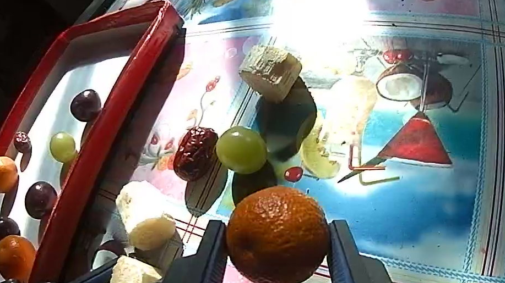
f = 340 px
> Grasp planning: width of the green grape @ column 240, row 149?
2.6 cm
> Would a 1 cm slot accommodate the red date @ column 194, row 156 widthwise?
no
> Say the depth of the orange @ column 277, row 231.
10.3 cm
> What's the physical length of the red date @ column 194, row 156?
3.0 cm
